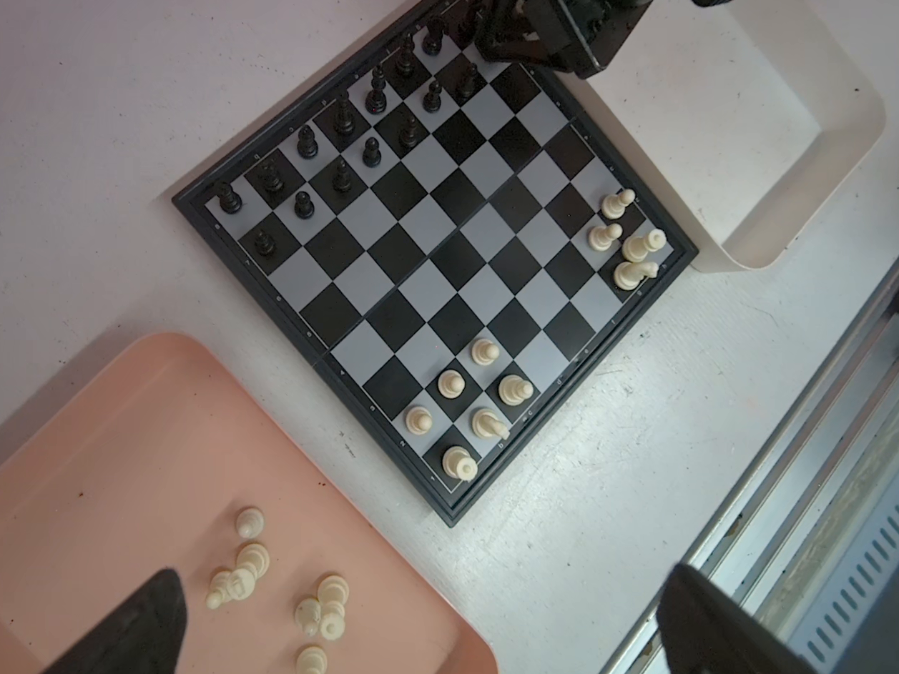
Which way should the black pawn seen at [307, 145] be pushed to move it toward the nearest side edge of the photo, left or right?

left

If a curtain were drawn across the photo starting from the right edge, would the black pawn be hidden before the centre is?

no

